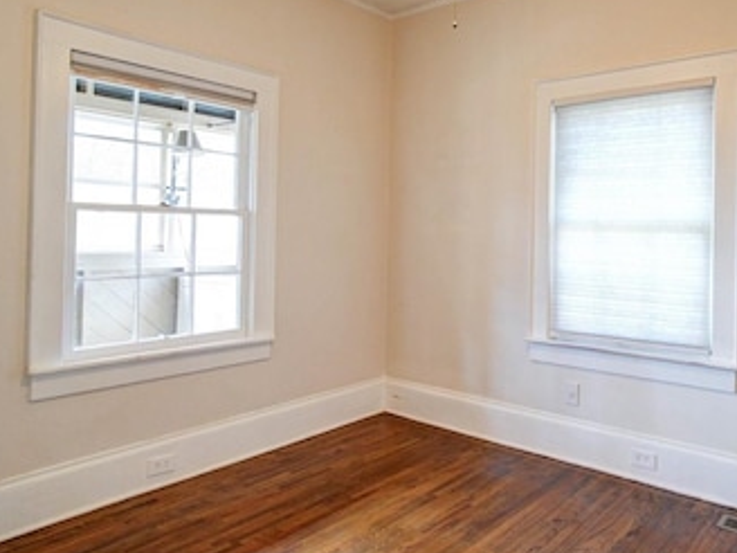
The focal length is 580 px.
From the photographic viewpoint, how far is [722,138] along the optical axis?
2493 mm

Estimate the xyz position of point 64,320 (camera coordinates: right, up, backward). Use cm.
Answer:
(-131, -17, -298)

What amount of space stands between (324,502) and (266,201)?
5.58 feet

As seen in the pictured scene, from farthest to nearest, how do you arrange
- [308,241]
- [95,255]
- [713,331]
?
[308,241] > [95,255] > [713,331]

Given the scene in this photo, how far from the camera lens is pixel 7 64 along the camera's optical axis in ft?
9.01

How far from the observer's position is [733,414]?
2578mm

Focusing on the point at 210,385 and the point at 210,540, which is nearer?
the point at 210,540

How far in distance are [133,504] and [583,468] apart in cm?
227

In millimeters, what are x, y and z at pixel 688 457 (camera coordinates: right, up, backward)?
(1633, -918, -2740)

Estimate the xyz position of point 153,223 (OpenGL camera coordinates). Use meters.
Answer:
(-1.06, 0.30, -3.29)

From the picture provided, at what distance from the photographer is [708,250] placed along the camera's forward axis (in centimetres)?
262

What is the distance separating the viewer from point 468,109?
370 cm

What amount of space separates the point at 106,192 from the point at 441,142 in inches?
78.2

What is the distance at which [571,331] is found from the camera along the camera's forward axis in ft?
10.6

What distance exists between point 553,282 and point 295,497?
1.78 meters

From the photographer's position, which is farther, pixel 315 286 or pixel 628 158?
pixel 315 286

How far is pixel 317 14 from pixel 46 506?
9.81 ft

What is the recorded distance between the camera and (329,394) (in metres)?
4.05

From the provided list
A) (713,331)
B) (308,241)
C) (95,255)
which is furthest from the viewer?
(308,241)

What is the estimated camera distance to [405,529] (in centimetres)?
269

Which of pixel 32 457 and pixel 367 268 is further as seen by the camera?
pixel 367 268

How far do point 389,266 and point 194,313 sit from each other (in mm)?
1422

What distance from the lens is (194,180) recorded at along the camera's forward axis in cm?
337
